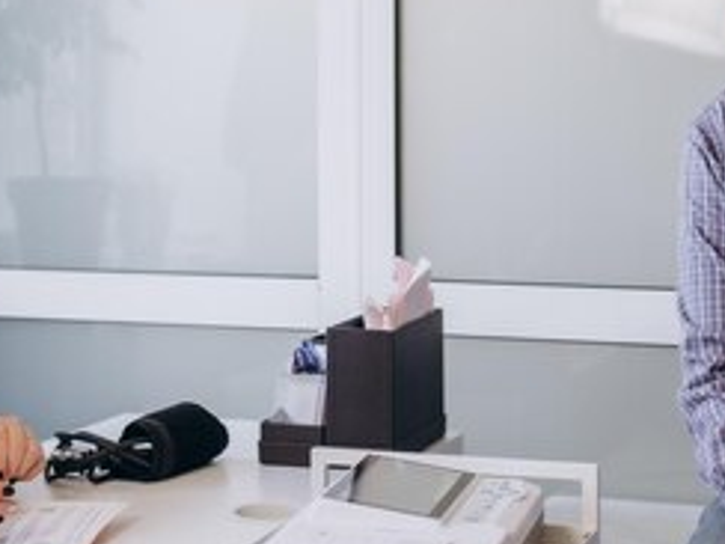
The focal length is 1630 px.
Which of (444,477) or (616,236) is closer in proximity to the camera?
(444,477)

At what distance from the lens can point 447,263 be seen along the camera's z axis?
2732 mm

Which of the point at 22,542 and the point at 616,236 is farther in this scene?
the point at 616,236

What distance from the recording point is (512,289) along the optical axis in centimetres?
268

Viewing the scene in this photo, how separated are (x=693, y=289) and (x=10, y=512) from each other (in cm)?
86

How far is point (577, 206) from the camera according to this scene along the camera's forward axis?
2.64 metres

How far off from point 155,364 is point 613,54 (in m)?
0.98

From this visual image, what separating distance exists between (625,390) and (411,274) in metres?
0.65

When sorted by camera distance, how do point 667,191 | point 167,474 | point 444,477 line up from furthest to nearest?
point 667,191, point 167,474, point 444,477

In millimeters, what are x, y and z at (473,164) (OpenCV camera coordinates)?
(185, -178, 2704)

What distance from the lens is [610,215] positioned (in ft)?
8.61

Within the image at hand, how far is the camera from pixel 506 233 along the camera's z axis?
2685 mm

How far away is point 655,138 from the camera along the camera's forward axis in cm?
260

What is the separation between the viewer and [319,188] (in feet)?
9.12

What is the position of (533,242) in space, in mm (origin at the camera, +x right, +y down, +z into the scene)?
(279, -49, 2668)

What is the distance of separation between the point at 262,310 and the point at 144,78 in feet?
1.51

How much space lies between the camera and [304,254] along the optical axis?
2.81 metres

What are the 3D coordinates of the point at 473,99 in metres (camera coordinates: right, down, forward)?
(0.18, -0.29, 2.70)

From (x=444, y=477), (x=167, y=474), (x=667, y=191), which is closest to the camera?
(x=444, y=477)

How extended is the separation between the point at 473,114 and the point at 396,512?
51.3 inches

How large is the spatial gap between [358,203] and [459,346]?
0.29 metres

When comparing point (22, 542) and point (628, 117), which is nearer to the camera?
point (22, 542)

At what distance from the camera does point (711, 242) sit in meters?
2.02
